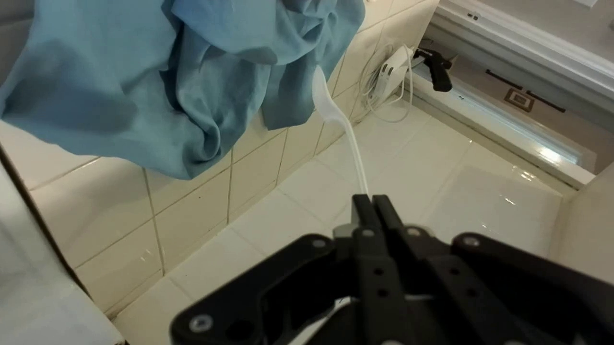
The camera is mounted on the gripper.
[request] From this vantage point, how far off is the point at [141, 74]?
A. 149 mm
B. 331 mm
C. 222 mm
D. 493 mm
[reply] C. 222 mm
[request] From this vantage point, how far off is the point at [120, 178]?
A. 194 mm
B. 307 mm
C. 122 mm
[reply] B. 307 mm
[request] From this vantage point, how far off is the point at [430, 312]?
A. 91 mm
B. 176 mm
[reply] A. 91 mm
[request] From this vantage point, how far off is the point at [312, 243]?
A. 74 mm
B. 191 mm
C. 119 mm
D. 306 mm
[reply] C. 119 mm
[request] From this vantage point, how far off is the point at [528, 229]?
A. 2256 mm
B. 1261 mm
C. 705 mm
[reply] C. 705 mm
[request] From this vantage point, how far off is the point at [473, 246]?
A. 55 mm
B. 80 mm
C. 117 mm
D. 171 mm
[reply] C. 117 mm
